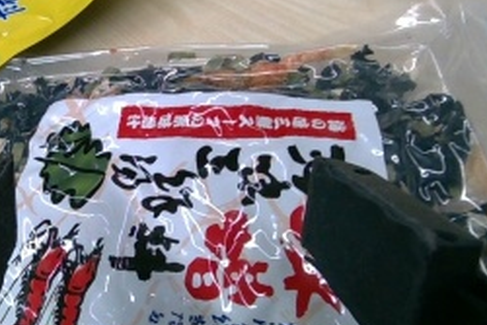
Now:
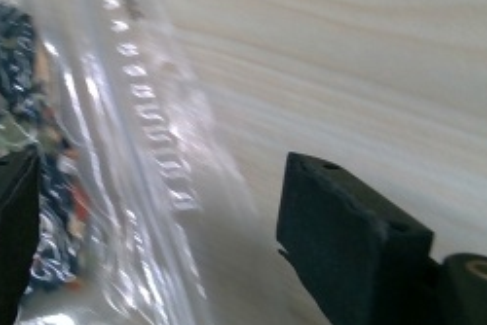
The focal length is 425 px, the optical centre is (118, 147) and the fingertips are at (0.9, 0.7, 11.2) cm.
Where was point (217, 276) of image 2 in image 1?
out of view
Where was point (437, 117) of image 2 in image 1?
out of view
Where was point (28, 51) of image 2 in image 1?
[458, 149]
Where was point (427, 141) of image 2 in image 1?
out of view
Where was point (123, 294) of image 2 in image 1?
out of view
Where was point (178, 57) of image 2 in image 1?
out of view
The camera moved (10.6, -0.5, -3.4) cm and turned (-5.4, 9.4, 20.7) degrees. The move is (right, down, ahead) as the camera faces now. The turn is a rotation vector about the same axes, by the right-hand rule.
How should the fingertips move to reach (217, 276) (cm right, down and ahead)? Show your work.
Same point in image 1: out of view, so can't triangulate
Depth by eye ≈ 13.3 cm
Right of the camera = (x - centre x) * depth / focal length = (217 - 118) * 13.3 / 425 = 3.1 cm
Down from the camera = (y - centre y) * depth / focal length = (276 - 147) * 13.3 / 425 = 4.0 cm
Offset = (right, down, depth) - fingertips = (3.1, 4.0, 13.3) - (0.9, 0.7, 11.2) = (2.2, 3.3, 2.1) cm
If I closed now, would that point be between the fingertips? no
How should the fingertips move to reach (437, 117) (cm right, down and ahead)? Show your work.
Same point in image 1: out of view, so can't triangulate
Depth by eye ≈ 13.0 cm
Right of the camera = (x - centre x) * depth / focal length = (437 - 118) * 13.0 / 425 = 9.8 cm
Down from the camera = (y - centre y) * depth / focal length = (117 - 147) * 13.0 / 425 = -0.9 cm
Offset = (right, down, depth) - fingertips = (9.8, -0.9, 13.0) - (0.9, 0.7, 11.2) = (8.9, -1.6, 1.8) cm
If I closed now, would that point be between the fingertips? no
